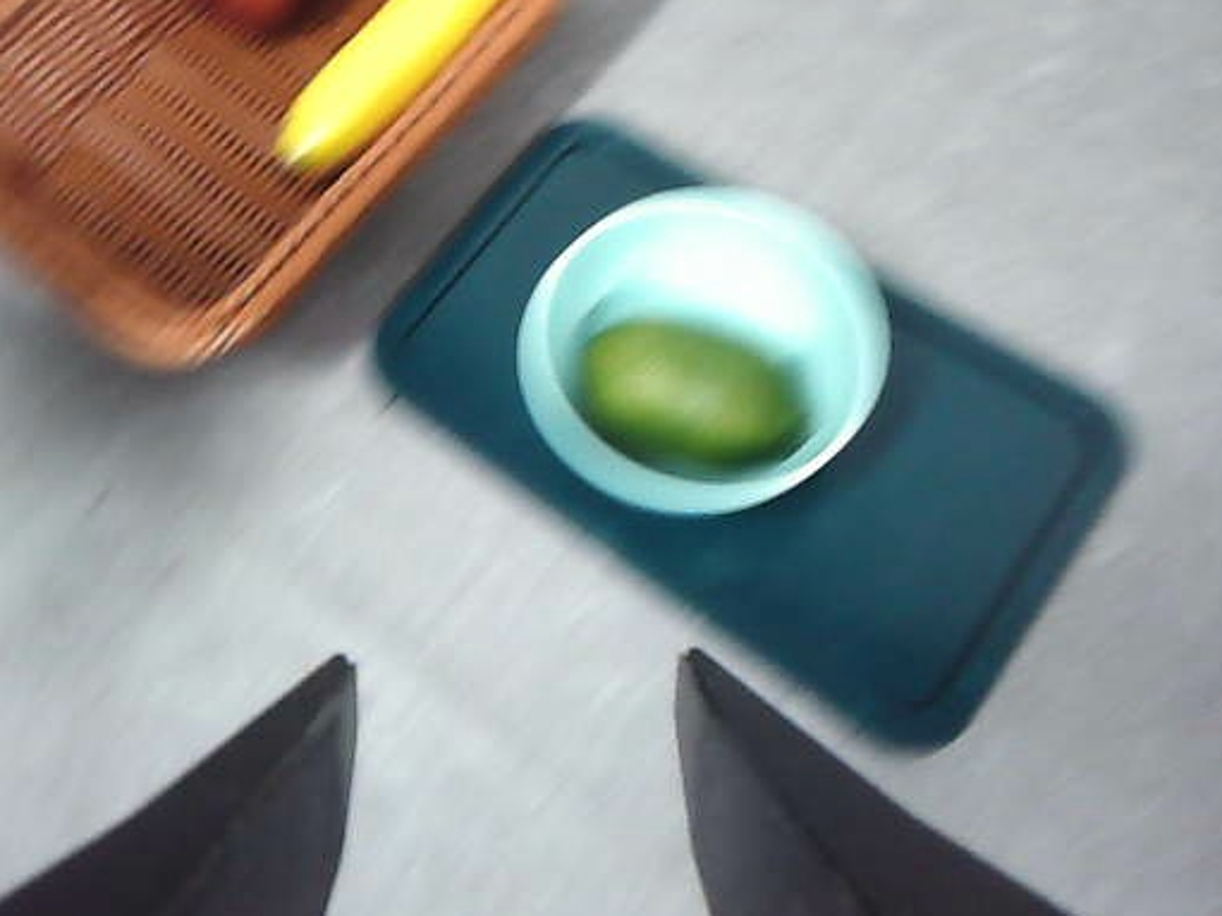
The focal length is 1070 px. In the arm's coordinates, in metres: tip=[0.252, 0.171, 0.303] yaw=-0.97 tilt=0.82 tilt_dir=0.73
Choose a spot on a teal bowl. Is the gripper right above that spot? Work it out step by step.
Teal bowl: at (780, 271)
Where the gripper would land: (612, 854)
Offset right in the picture ≈ 0.070 m
Offset up in the picture ≈ 0.196 m
Picture right, in the arm's axes = (cos(yaw), sin(yaw)) = (cos(-0.97), sin(-0.97)) = (0.565, -0.825)
Picture up, in the arm's axes = (-sin(yaw), cos(yaw)) = (0.825, 0.565)
Move = offset right × picture right + offset up × picture up = 0.070 × (0.565, -0.825) + 0.196 × (0.825, 0.565) = (0.201, 0.053) m
Target = tip + move = (0.252, 0.171) + (0.201, 0.053) = (0.453, 0.224) m
Length of the move = √(0.201² + 0.053²) = 0.208 m
Lined up (within 0.02 m)? 0.208 ≥ 0.02, so no
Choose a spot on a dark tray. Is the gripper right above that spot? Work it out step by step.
Dark tray: at (974, 551)
Where the gripper would land: (612, 854)
Offset right in the picture ≈ 0.135 m
Offset up in the picture ≈ 0.104 m
Picture right, in the arm's axes = (cos(yaw), sin(yaw)) = (cos(-0.97), sin(-0.97)) = (0.565, -0.825)
Picture up, in the arm's axes = (-sin(yaw), cos(yaw)) = (0.825, 0.565)
Move = offset right × picture right + offset up × picture up = 0.135 × (0.565, -0.825) + 0.104 × (0.825, 0.565) = (0.162, -0.053) m
Target = tip + move = (0.252, 0.171) + (0.162, -0.053) = (0.414, 0.118) m
Length of the move = √(0.162² + (-0.053)²) = 0.170 m
Lined up (within 0.02 m)? 0.170 ≥ 0.02, so no
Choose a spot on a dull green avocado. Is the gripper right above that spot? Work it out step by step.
Dull green avocado: at (692, 395)
Where the gripper would land: (612, 854)
Offset right in the picture ≈ 0.034 m
Offset up in the picture ≈ 0.144 m
Picture right, in the arm's axes = (cos(yaw), sin(yaw)) = (cos(-0.97), sin(-0.97)) = (0.565, -0.825)
Picture up, in the arm's axes = (-sin(yaw), cos(yaw)) = (0.825, 0.565)
Move = offset right × picture right + offset up × picture up = 0.034 × (0.565, -0.825) + 0.144 × (0.825, 0.565) = (0.138, 0.053) m
Target = tip + move = (0.252, 0.171) + (0.138, 0.053) = (0.390, 0.224) m
Length of the move = √(0.138² + 0.053²) = 0.148 m
Lined up (within 0.02 m)? 0.148 ≥ 0.02, so no
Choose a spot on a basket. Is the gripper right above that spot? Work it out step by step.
Basket: at (132, 149)
Where the gripper would land: (612, 854)
Offset right in the picture ≈ -0.203 m
Offset up in the picture ≈ 0.293 m
Picture right, in the arm's axes = (cos(yaw), sin(yaw)) = (cos(-0.97), sin(-0.97)) = (0.565, -0.825)
Picture up, in the arm's axes = (-sin(yaw), cos(yaw)) = (0.825, 0.565)
Move = offset right × picture right + offset up × picture up = -0.203 × (0.565, -0.825) + 0.293 × (0.825, 0.565) = (0.127, 0.333) m
Target = tip + move = (0.252, 0.171) + (0.127, 0.333) = (0.379, 0.504) m
Length of the move = √(0.127² + 0.333²) = 0.356 m
Lined up (within 0.02 m)? 0.356 ≥ 0.02, so no
